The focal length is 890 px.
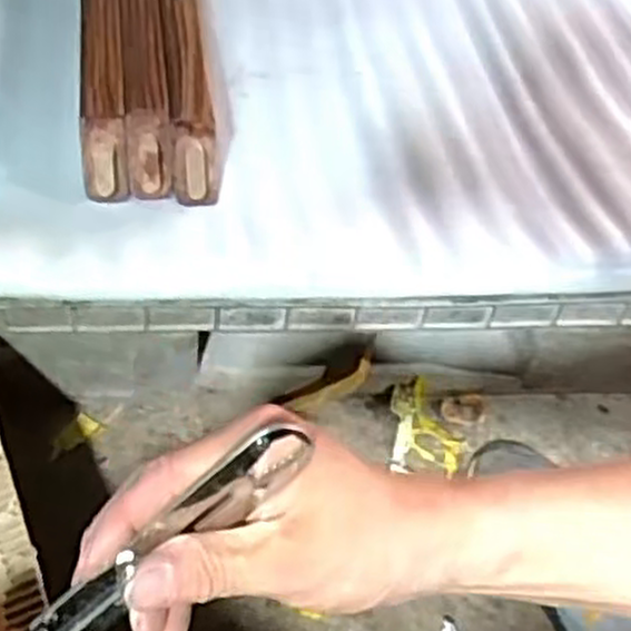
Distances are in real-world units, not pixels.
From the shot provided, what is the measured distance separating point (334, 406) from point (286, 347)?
0.246 ft

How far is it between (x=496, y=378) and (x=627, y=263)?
0.19 meters

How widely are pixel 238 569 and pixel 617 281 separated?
554 mm

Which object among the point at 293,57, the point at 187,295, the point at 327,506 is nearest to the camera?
the point at 327,506

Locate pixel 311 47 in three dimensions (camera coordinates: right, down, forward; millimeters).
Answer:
(-5, -313, 1035)

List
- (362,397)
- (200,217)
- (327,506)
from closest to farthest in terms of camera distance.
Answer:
1. (327,506)
2. (200,217)
3. (362,397)

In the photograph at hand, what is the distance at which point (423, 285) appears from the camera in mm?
773

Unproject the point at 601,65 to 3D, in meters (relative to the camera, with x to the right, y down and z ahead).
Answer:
(0.325, -0.285, 1.034)

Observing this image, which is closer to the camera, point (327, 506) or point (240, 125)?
point (327, 506)

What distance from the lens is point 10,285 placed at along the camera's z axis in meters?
0.71

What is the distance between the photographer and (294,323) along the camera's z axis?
78.4 centimetres

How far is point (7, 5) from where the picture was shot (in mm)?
1021

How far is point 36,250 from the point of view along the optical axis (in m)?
0.75

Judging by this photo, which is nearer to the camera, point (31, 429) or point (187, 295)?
point (187, 295)

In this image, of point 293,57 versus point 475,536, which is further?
point 293,57

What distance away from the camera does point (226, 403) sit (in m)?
0.88

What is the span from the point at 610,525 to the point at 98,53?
2.212ft

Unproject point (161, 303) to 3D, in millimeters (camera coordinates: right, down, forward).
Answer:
(-129, -10, 741)

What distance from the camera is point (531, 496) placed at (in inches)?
13.88

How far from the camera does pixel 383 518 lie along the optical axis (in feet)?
1.10

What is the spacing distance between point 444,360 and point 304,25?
445 millimetres

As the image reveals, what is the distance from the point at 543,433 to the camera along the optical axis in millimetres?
902

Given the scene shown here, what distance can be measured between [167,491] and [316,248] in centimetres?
51.4
